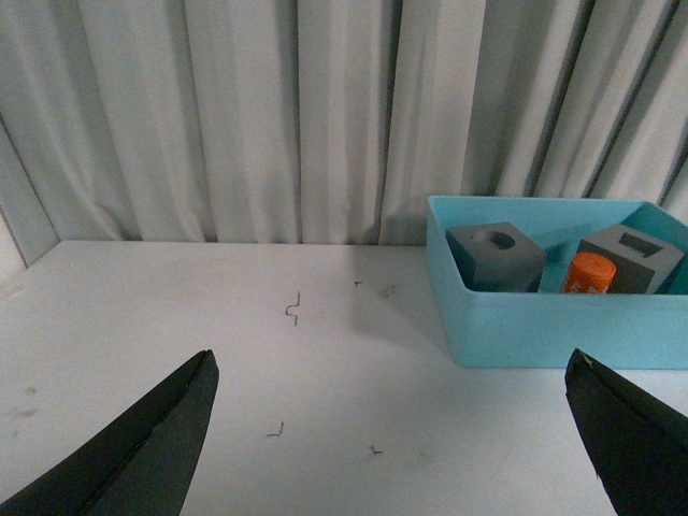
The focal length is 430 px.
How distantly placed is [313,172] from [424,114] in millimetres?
169

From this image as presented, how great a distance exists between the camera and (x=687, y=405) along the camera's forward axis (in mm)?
418

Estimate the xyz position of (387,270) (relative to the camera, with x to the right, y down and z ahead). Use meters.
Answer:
(0.063, 0.009, 0.622)

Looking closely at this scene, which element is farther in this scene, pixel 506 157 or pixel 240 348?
pixel 506 157

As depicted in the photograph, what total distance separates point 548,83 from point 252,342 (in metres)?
0.48

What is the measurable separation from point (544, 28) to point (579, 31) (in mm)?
48

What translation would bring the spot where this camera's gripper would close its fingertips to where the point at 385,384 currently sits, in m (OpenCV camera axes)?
(0.034, 0.102, 0.339)

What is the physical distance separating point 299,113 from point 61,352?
15.85 inches

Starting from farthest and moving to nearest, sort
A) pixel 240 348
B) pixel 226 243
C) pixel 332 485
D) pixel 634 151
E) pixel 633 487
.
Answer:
1. pixel 226 243
2. pixel 634 151
3. pixel 240 348
4. pixel 332 485
5. pixel 633 487

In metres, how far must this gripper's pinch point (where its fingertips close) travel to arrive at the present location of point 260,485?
0.30

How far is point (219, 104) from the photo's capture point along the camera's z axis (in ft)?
1.80

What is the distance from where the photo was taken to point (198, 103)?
0.55 m

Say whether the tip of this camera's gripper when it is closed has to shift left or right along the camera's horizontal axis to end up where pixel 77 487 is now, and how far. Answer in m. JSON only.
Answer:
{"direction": "left", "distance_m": 0.047}

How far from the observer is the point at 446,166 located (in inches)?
23.53

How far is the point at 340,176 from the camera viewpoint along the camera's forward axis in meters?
0.61

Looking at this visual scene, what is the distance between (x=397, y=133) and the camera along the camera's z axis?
57.0 cm

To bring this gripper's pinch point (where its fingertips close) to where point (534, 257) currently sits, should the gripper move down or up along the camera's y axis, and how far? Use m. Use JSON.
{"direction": "up", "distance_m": 0.029}

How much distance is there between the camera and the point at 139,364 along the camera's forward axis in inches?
18.17

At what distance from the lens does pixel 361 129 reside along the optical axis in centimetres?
57.2

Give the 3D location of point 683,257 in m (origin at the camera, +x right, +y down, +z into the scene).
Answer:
(0.416, -0.008, 0.521)

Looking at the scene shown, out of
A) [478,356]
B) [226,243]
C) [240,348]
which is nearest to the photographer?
[478,356]

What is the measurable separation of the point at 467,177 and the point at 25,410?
59.3 cm

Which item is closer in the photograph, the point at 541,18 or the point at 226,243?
the point at 541,18

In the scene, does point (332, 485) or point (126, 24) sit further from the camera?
point (126, 24)

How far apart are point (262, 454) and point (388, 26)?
0.49m

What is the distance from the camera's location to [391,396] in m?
0.43

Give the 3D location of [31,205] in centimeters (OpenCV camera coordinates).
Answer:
(-45.6, -8.5, 62.1)
